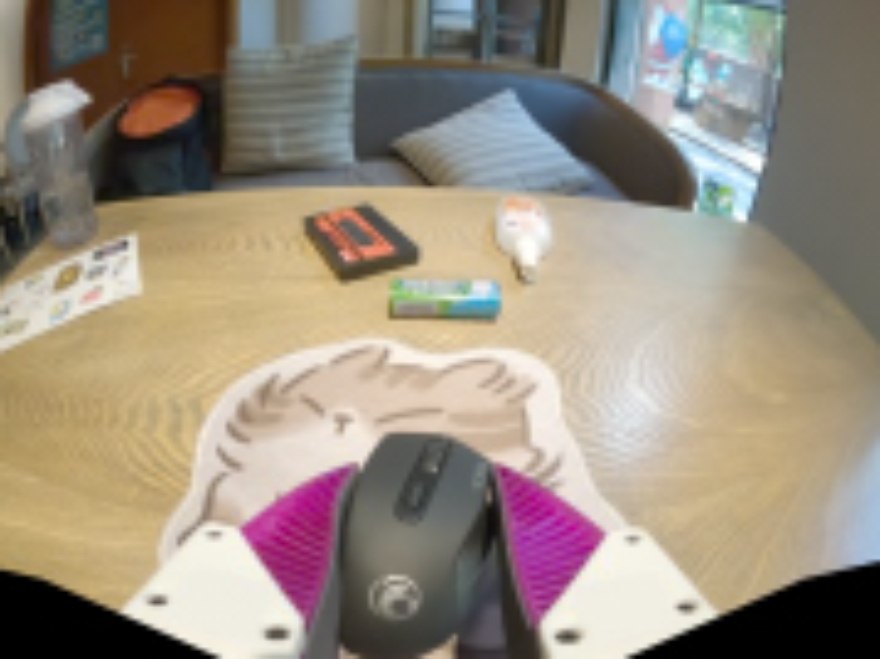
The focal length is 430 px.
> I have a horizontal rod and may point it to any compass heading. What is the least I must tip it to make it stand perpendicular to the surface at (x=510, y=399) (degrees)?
88
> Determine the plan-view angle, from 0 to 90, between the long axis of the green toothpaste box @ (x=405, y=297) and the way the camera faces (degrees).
85
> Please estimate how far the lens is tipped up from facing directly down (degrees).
51
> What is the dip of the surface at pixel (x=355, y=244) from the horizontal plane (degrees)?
1
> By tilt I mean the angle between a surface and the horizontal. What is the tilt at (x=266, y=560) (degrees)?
34
